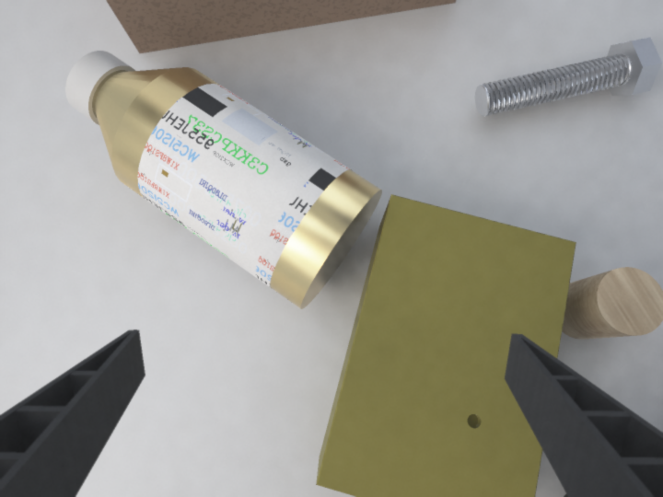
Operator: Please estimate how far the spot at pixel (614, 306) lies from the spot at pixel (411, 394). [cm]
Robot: About 8.7 cm
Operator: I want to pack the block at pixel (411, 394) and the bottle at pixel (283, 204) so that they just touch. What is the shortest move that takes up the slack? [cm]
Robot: About 0.5 cm
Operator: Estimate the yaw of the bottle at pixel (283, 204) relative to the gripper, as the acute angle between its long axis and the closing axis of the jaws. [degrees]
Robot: About 34 degrees
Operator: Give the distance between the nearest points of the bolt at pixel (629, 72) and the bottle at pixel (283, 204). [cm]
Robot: About 7.3 cm
